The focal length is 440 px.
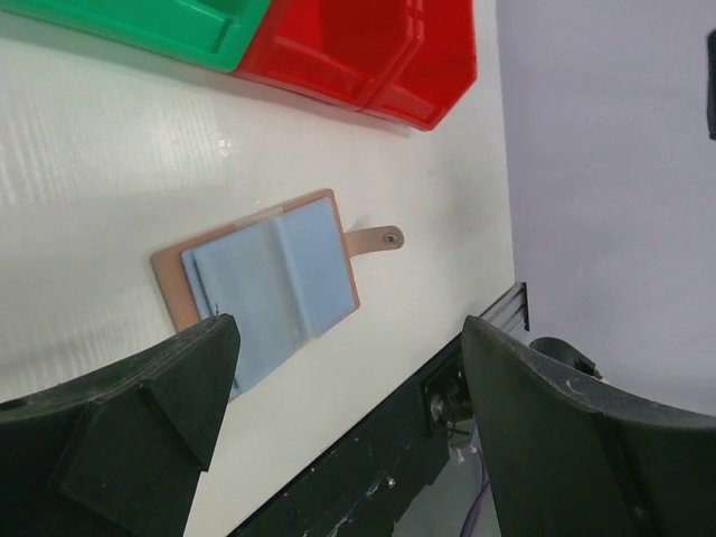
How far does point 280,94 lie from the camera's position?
30.9 centimetres

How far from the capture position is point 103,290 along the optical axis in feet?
0.70

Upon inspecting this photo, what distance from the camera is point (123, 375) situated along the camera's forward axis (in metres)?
0.09

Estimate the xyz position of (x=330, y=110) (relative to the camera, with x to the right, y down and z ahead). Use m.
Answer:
(-0.026, -0.132, 0.354)

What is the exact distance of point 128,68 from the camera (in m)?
0.22

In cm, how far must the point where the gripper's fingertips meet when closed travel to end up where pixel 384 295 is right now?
27.2

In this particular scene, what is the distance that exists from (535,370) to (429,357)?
0.41 metres

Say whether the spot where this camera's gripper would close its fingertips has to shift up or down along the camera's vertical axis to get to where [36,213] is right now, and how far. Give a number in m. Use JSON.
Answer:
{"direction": "up", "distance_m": 0.042}

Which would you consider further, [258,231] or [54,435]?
[258,231]

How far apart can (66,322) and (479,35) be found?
62.8 centimetres

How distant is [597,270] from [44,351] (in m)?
0.75

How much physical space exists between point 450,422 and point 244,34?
0.46 metres

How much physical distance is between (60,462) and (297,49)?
0.25 metres

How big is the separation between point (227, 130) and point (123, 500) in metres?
0.24

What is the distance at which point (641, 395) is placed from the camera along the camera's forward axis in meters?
0.73

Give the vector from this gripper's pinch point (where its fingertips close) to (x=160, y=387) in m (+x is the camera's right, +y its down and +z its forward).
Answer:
(-0.039, 0.008, -0.057)

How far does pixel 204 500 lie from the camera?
10.25 inches

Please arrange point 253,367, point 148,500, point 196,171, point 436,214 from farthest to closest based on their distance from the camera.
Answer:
1. point 436,214
2. point 253,367
3. point 196,171
4. point 148,500

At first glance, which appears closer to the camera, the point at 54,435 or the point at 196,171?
the point at 54,435

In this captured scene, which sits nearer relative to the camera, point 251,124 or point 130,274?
point 130,274

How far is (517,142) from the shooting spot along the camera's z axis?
2.392 feet

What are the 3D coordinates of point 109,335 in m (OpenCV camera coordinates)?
(-0.126, 0.031, 0.216)

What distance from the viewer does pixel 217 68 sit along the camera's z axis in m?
0.23

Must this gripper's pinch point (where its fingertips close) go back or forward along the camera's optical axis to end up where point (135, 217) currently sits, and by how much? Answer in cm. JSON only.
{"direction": "forward", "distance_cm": 7.7}

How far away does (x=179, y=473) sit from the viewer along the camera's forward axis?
0.10 m

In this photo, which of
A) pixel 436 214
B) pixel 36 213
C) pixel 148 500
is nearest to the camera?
pixel 148 500

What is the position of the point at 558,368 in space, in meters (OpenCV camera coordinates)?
(0.043, 0.021, 0.095)
